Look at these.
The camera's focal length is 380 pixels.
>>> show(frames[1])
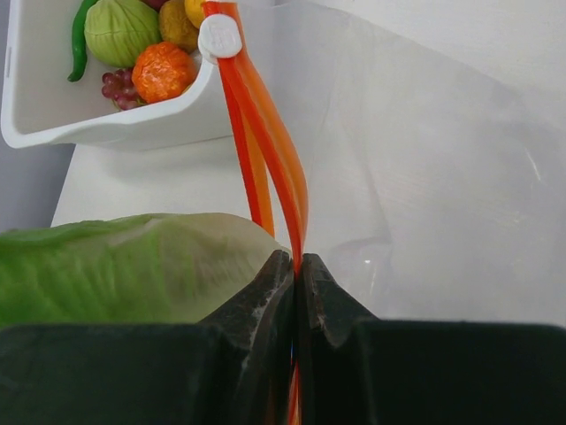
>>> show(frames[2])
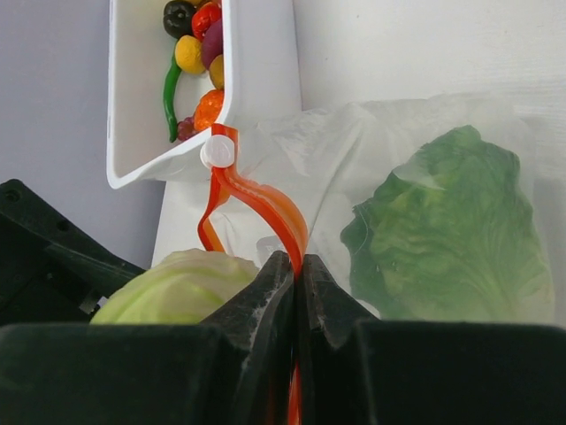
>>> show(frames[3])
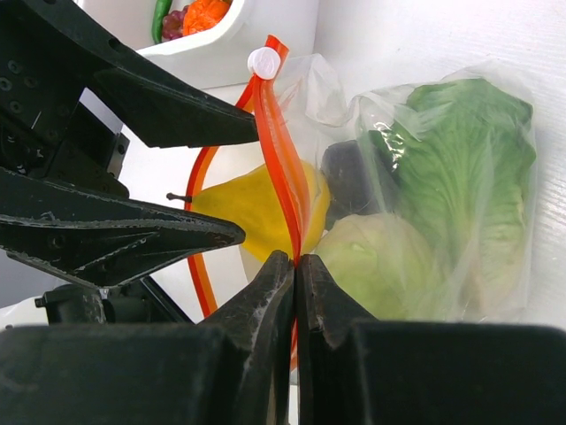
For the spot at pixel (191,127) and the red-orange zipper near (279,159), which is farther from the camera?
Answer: the spot at pixel (191,127)
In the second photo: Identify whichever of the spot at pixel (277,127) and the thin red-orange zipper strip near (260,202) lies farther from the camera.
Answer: The spot at pixel (277,127) is deeper.
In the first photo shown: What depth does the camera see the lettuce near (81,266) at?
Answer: Roughly 0.155 metres.
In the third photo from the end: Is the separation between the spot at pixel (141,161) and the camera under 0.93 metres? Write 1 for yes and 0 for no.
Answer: 1
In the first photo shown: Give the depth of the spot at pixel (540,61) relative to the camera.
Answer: 0.318 metres from the camera.
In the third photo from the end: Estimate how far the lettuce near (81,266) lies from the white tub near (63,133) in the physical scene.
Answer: Just about 0.308 metres.
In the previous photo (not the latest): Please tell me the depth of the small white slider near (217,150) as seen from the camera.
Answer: That's 0.153 metres.
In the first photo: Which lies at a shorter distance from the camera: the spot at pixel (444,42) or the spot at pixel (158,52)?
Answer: The nearer one is the spot at pixel (444,42).
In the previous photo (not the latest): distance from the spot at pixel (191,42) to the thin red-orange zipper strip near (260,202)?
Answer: 0.597 metres or so.
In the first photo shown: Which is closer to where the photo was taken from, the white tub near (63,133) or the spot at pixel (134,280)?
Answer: Looks like the spot at pixel (134,280).
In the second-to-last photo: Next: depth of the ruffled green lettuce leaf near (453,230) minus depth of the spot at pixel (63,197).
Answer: Just about -0.404 metres.
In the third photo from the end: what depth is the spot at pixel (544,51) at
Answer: Somewhere near 0.318 metres.
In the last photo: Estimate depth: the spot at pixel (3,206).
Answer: I'd estimate 0.140 metres.
